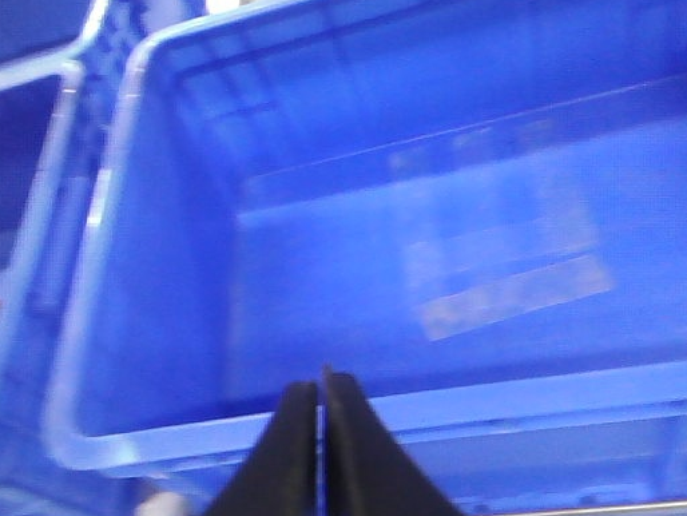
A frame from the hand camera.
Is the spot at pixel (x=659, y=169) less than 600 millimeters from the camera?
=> Yes.
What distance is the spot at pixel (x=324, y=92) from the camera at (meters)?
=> 0.52 meters.
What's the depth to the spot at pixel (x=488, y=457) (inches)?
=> 12 inches.
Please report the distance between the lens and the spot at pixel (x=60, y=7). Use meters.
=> 0.81 meters.
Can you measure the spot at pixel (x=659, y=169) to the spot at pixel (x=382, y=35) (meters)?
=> 0.22 meters.
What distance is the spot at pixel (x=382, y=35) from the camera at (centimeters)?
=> 48 centimeters.
